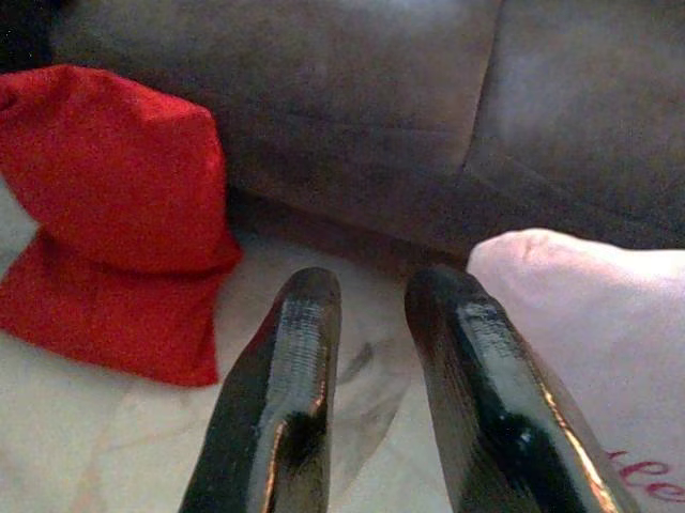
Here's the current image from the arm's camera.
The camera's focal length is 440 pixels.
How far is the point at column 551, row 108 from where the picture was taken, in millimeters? 490
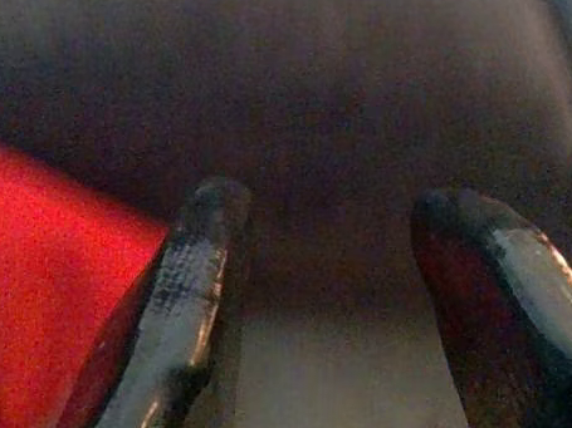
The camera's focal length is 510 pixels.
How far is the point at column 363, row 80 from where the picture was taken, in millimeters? 331
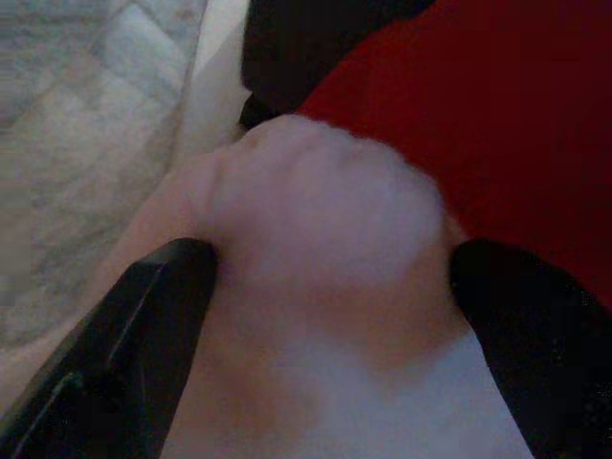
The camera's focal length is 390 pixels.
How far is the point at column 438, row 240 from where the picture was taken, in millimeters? 94
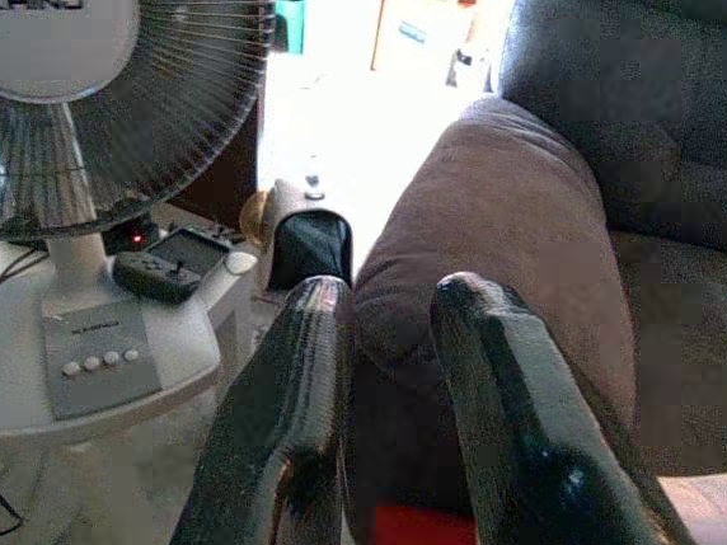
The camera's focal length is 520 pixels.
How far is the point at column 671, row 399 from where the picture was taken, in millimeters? 549
